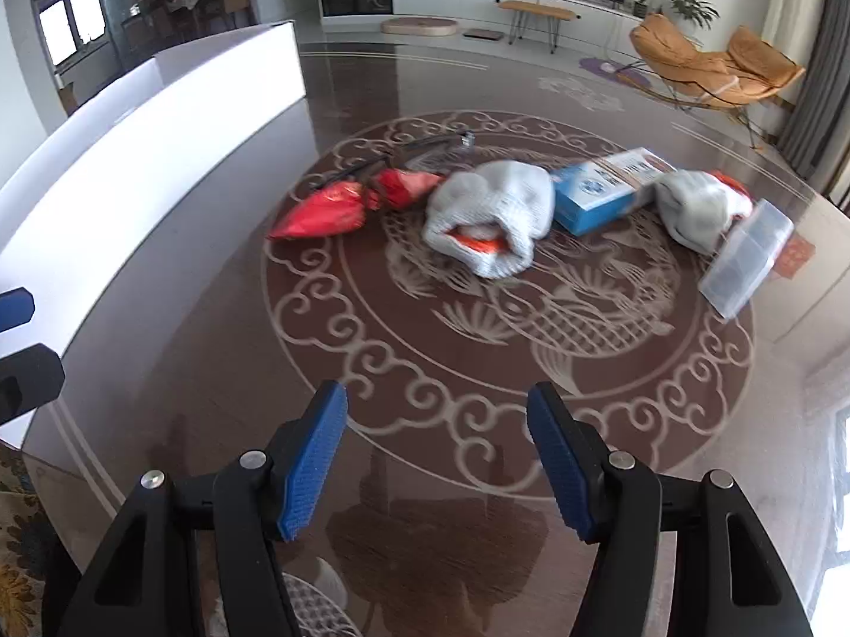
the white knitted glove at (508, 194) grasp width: 71 mm
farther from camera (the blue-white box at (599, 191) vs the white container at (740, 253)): The blue-white box
